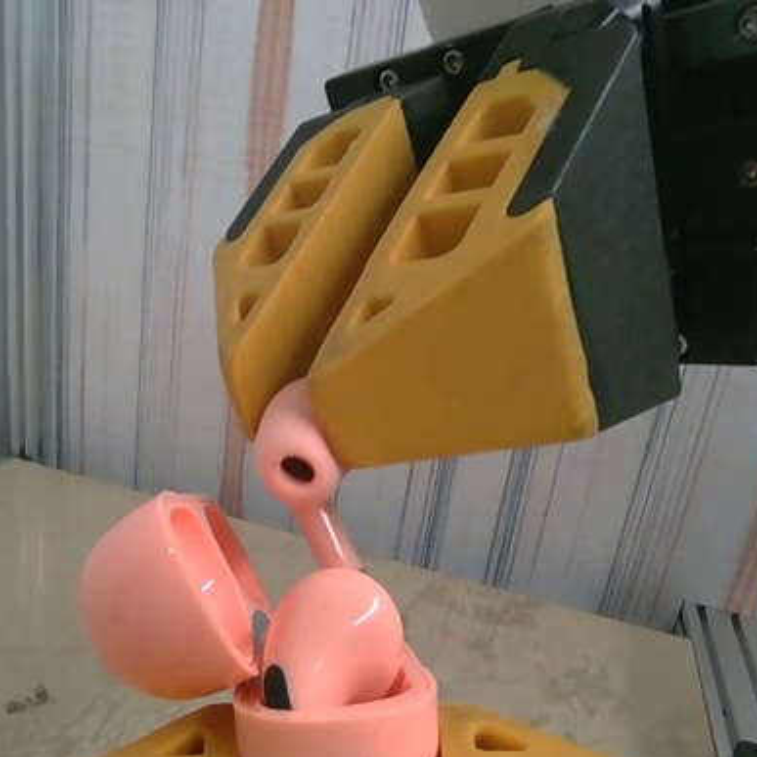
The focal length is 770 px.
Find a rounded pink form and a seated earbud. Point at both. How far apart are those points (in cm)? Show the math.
Rounded pink form: at (171, 585), depth ≈ 7.1 cm
Seated earbud: at (335, 634), depth ≈ 7.6 cm
Difference across the image ≈ 1.6 cm
Depth difference = 7.6 - 7.1 = 0.5 cm
Straight-line distance = √(difference across the image² + depth difference²) = √(1.6² + 0.5²) = 1.7 cm
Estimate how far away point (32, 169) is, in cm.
78.8
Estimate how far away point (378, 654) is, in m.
0.08
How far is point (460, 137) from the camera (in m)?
0.12
